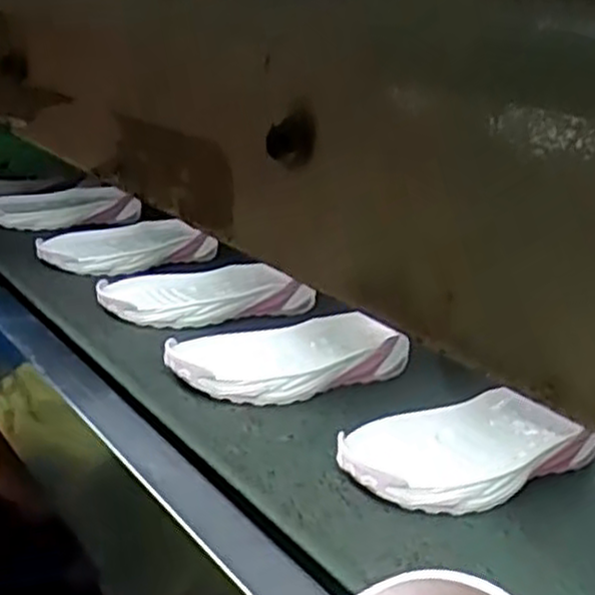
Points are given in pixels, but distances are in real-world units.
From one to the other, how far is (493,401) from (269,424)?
170mm

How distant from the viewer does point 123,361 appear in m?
0.60

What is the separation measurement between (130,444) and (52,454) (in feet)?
0.57

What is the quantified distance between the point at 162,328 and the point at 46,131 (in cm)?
36.9

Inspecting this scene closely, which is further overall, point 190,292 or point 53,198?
point 53,198

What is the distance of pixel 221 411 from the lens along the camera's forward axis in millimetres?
556

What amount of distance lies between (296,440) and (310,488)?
0.06 metres

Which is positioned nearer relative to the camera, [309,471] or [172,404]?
[309,471]

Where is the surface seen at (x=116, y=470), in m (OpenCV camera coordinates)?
(-0.151, 0.145, 0.653)

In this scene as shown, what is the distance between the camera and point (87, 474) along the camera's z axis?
64.4cm

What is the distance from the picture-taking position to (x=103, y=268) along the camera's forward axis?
2.327 feet

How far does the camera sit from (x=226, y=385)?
22.17 inches

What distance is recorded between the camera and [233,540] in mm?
419

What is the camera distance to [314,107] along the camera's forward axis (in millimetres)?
184

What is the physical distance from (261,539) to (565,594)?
175 millimetres

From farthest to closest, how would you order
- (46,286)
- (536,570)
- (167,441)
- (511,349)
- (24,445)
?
(46,286) > (24,445) > (167,441) > (536,570) > (511,349)

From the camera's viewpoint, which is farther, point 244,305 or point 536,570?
point 244,305

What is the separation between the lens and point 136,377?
1.896 feet

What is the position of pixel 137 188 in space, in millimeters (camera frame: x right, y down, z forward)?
(-50, -34, 240)

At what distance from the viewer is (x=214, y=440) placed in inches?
20.43

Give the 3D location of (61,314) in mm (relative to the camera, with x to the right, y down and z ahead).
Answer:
(-196, 14, 646)

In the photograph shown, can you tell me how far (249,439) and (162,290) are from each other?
194 mm

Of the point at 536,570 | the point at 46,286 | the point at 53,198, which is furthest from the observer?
the point at 53,198
